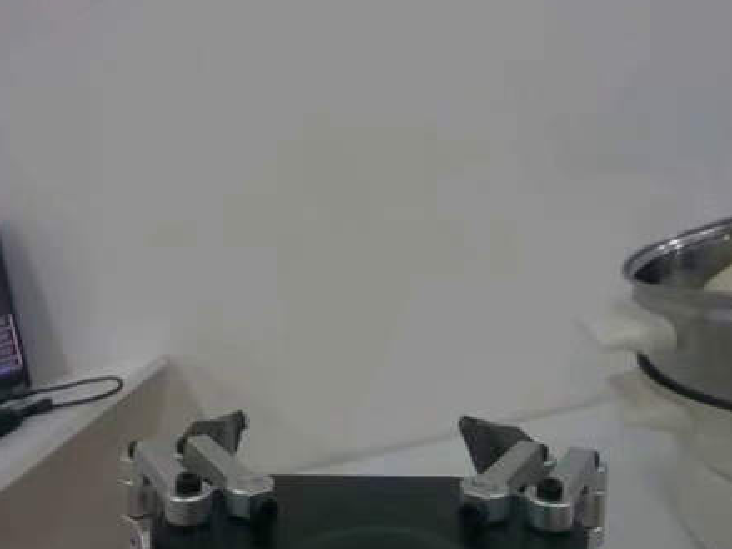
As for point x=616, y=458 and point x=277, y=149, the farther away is point x=277, y=149.
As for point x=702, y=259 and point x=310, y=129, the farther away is point x=310, y=129.
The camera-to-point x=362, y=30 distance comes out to 65.6 centimetres.
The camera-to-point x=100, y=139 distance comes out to 69.4 centimetres.
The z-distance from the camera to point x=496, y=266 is 68.3 centimetres.
